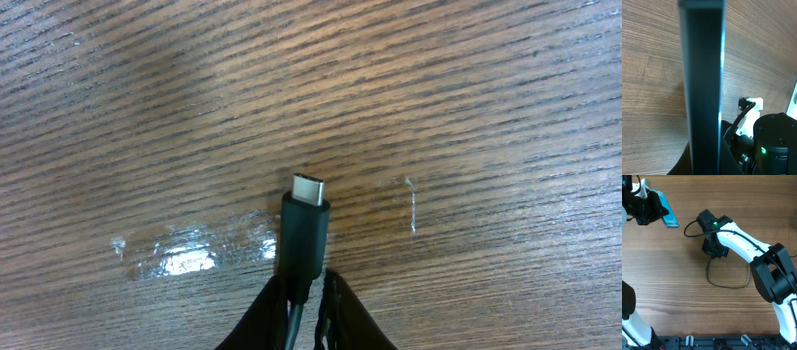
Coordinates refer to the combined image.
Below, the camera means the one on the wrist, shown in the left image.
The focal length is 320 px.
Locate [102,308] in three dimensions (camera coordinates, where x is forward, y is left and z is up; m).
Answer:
(0.109, 0.072, -0.047)

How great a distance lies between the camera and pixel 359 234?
8.8 cm

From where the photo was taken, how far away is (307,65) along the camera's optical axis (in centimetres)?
7.2

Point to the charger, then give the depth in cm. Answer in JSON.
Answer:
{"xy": [305, 228], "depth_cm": 8.2}

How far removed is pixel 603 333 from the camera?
0.10 metres

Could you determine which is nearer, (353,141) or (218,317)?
(353,141)

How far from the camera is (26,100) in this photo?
8.1 cm

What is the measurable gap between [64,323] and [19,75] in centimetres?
8.8

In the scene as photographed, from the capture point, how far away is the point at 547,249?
0.281ft

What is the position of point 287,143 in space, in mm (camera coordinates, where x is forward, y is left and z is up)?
(80, 5, 8)

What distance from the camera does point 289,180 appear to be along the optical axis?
8.4 centimetres

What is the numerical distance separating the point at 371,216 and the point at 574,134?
0.05 meters

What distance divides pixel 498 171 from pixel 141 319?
12.2 cm

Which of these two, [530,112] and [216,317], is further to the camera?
[216,317]

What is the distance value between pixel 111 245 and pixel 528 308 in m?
0.13

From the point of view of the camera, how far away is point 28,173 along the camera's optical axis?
0.294 feet

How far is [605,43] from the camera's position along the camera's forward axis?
6.5 centimetres
